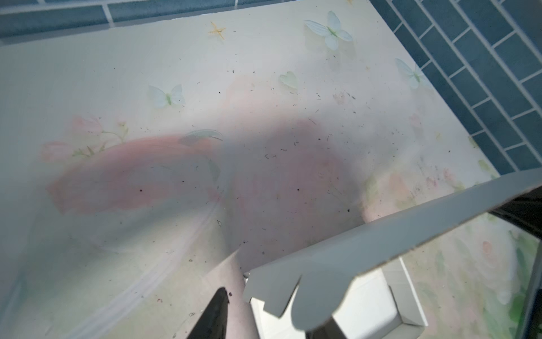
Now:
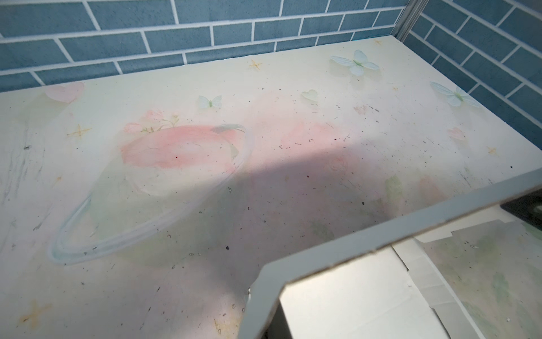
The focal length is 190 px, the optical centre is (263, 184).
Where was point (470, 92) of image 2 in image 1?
[422, 69]
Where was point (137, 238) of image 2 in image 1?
[117, 315]
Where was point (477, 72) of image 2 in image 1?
[431, 48]
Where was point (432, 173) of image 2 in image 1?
[398, 166]
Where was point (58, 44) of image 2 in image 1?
out of view
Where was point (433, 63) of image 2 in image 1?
[395, 30]
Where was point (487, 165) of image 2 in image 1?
[434, 151]
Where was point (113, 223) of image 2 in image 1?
[76, 304]
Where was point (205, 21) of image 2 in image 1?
out of view
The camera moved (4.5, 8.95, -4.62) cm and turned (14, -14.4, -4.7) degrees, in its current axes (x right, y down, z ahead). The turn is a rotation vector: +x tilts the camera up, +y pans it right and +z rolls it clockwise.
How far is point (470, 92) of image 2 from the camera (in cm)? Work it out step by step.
In image 1: (422, 69)
Lens distortion: small, but non-square pixels can throw off triangulation
Depth by eye: about 50.8 cm
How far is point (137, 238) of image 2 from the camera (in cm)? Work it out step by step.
In image 1: (117, 315)
Lens distortion: small, but non-square pixels can throw off triangulation
Depth by eye: about 22.2 cm
